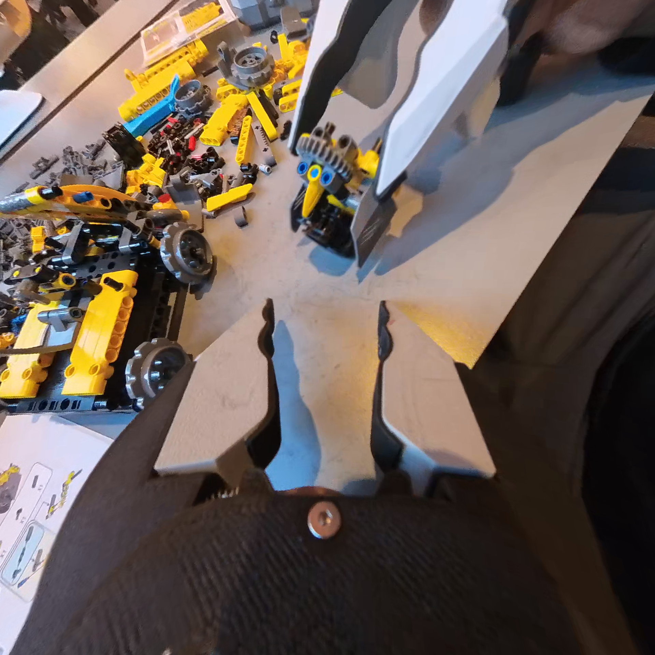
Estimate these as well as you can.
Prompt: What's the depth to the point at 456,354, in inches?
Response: ~5.5 in

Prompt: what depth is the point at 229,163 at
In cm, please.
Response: ~23.9 cm

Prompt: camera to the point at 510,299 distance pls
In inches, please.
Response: ~5.6 in

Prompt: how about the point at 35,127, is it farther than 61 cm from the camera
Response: no

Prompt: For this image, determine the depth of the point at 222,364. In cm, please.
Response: ~9.0 cm

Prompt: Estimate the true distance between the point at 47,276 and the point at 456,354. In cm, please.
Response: ~21.8 cm

